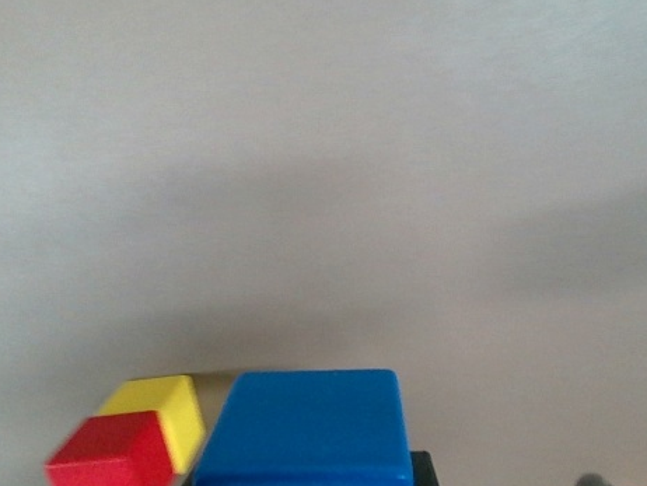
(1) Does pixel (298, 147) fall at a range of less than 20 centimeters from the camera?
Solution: No.
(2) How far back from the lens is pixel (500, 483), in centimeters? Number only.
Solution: 38.5
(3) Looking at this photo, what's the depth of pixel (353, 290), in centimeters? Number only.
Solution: 35.7
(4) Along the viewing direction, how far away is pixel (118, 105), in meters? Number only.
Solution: 0.341
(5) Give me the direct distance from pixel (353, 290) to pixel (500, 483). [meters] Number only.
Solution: 0.187
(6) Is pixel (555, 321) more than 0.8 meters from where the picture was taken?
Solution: No.
